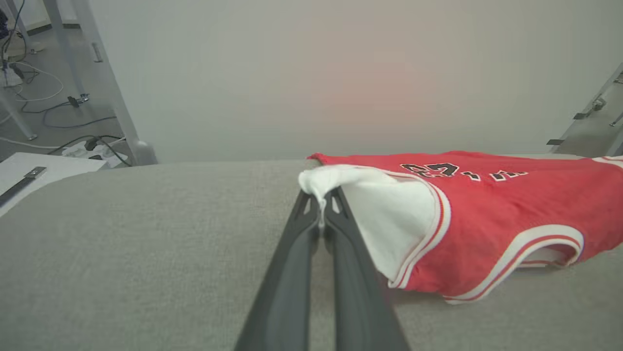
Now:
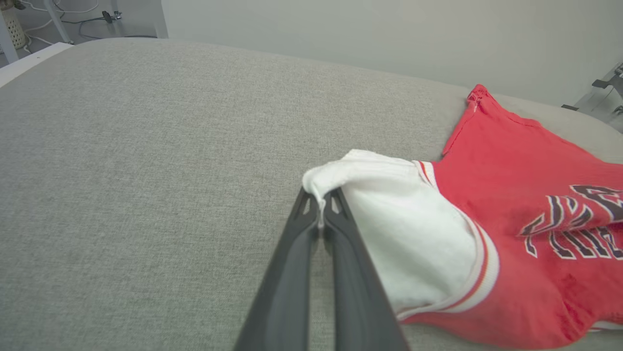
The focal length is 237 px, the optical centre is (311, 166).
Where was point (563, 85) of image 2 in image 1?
[547, 124]
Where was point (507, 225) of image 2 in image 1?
out of view
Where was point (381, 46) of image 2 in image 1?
[365, 118]
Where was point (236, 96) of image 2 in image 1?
[228, 272]
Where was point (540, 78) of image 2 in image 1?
[524, 122]
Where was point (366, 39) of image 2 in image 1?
[349, 115]
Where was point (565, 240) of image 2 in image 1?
out of view
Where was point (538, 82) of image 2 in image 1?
[522, 126]
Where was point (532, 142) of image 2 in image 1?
hidden
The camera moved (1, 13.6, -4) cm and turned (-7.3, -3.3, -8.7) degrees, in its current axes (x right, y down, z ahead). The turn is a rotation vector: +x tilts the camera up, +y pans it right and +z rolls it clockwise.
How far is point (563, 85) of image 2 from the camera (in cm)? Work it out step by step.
In image 1: (547, 124)
Lens distortion: too large to triangulate
Estimated depth ≈ 63.8 cm
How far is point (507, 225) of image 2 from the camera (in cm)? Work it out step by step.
In image 1: out of view, so can't triangulate
Estimated depth ≈ 19.8 cm
